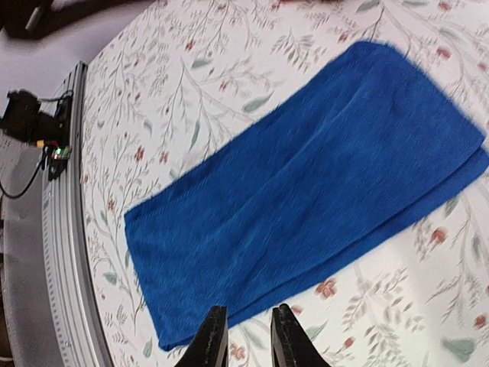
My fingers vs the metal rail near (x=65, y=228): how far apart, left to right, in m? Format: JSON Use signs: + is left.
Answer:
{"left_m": 0.297}
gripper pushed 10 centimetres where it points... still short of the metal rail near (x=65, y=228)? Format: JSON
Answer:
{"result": true}
